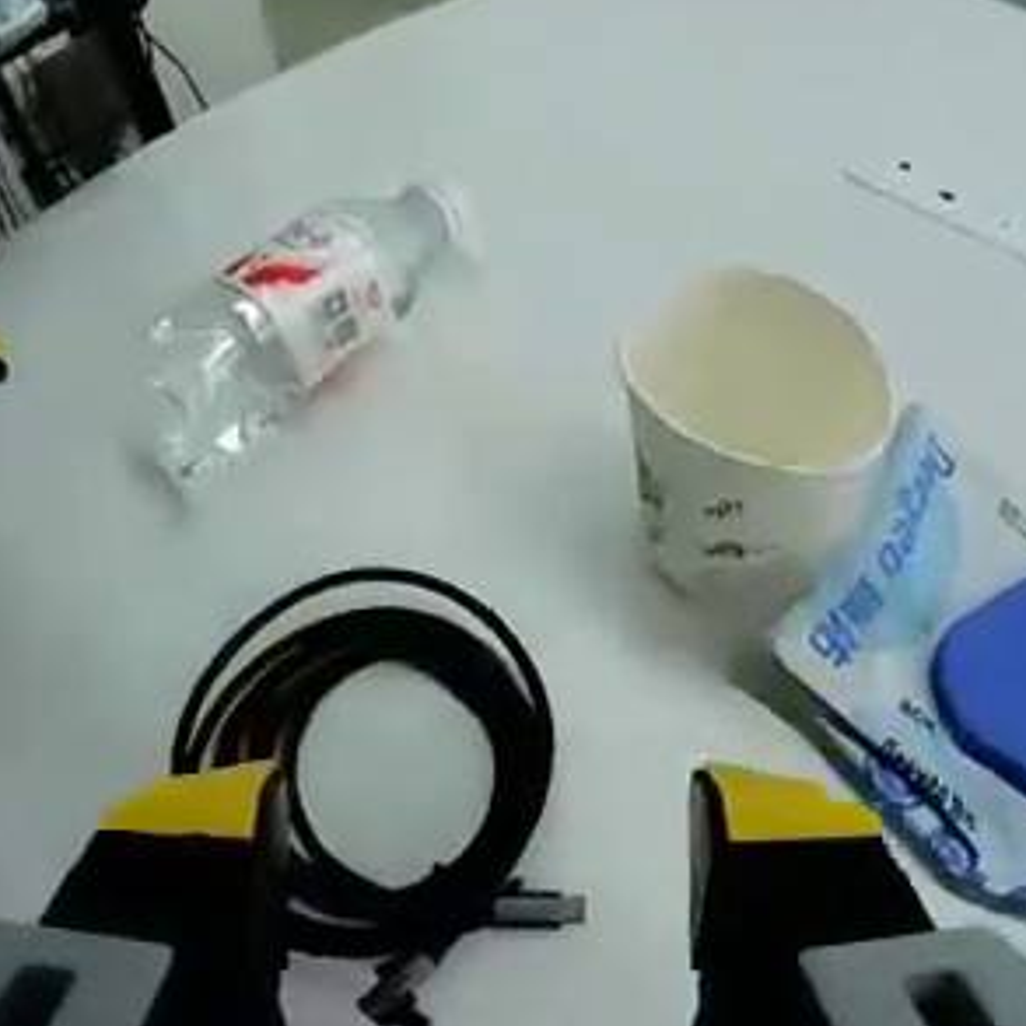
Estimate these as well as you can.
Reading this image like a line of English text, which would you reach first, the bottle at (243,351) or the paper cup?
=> the bottle
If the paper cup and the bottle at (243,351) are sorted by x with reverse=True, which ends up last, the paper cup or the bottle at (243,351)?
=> the bottle
